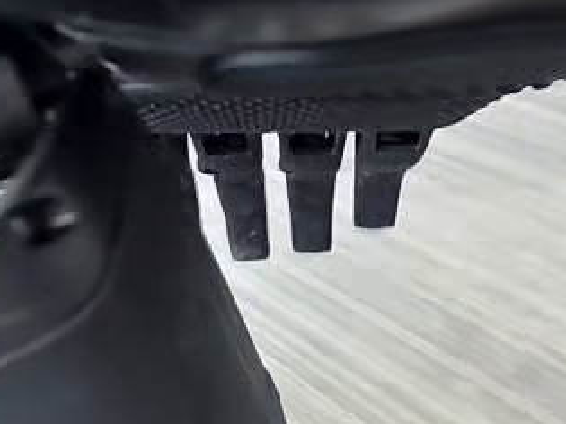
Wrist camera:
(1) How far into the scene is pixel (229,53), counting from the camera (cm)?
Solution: 5.6
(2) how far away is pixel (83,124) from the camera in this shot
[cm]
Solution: 5.5
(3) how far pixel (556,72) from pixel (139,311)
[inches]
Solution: 2.3
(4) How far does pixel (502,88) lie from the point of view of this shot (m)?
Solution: 0.071
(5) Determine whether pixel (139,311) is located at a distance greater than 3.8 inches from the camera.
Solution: no
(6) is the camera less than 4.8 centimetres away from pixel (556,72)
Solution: no
